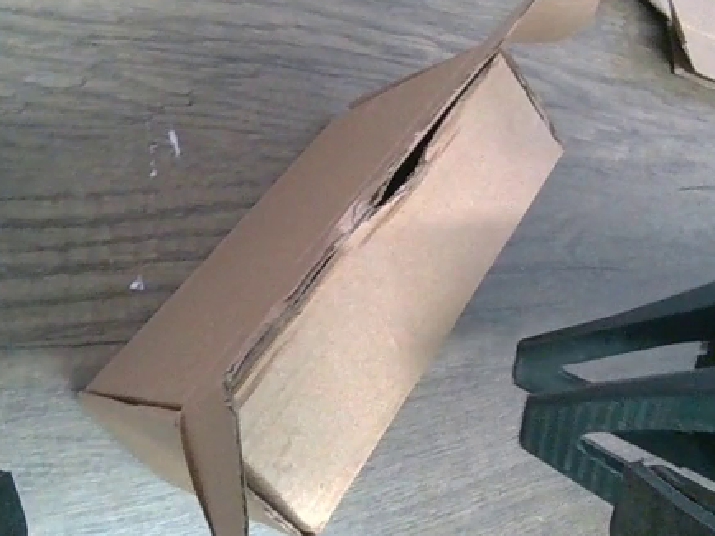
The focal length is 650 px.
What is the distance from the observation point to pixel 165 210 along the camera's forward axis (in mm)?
260

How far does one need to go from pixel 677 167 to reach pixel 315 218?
0.369 m

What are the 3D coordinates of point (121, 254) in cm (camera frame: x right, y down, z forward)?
(-9.2, -0.5, 24.6)

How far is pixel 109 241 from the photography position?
0.245 m

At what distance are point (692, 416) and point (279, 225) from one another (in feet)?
0.460

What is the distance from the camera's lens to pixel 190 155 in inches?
10.68

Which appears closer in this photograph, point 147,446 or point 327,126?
point 147,446

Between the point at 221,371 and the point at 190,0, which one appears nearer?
the point at 221,371

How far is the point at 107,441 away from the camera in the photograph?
23.0cm

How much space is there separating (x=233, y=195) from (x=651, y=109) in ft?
1.123

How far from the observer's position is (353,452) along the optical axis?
0.180 metres

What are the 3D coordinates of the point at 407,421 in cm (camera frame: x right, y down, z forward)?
(2.3, 7.2, 30.5)

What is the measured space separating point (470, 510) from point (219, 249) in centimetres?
17.4

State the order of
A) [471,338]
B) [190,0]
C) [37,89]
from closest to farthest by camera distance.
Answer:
[37,89]
[190,0]
[471,338]

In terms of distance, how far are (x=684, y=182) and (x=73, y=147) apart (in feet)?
1.379

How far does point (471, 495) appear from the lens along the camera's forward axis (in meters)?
0.316

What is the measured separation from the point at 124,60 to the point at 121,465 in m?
0.163

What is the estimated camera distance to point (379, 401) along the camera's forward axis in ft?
0.618

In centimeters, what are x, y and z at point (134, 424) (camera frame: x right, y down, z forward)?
(-6.8, 4.8, 19.2)

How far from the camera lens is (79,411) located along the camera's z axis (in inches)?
8.92

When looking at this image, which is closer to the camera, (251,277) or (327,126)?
(251,277)

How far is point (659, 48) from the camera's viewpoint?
0.502 meters

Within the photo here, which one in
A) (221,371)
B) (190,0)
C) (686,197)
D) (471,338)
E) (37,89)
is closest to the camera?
(221,371)
